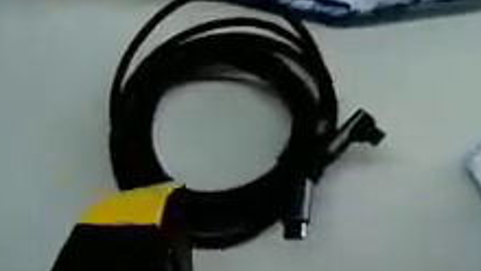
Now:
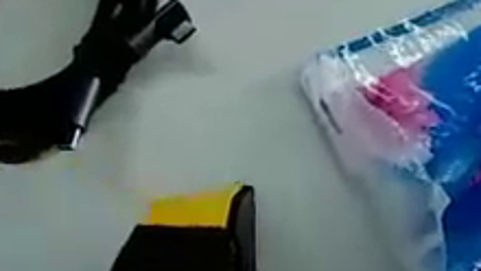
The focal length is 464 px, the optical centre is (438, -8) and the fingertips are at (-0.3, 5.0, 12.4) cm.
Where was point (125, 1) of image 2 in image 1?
[325, 117]
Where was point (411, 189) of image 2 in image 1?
out of view
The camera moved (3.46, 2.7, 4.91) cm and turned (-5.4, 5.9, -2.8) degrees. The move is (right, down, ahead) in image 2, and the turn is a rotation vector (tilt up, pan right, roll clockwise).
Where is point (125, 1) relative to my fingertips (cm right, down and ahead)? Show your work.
In image 1: (325, 117)
Lens distortion: too large to triangulate
Estimated depth ≈ 13.3 cm
Right of the camera ≈ -10.8 cm
Down from the camera ≈ 0.3 cm
From the fingertips = (right, down, depth) - fingertips = (-10.8, 0.3, 13.3) - (-0.3, 5.0, 12.4) = (-10.5, -4.7, 0.9) cm
Is that point where the fingertips would close? no
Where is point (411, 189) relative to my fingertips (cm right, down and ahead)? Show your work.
In image 1: out of view, so can't triangulate
Estimated depth ≈ 11.3 cm
Right of the camera ≈ -0.7 cm
Down from the camera ≈ 5.1 cm
From the fingertips = (right, down, depth) - fingertips = (-0.7, 5.1, 11.3) - (-0.3, 5.0, 12.4) = (-0.4, 0.1, -1.1) cm
Is that point where the fingertips would close? yes
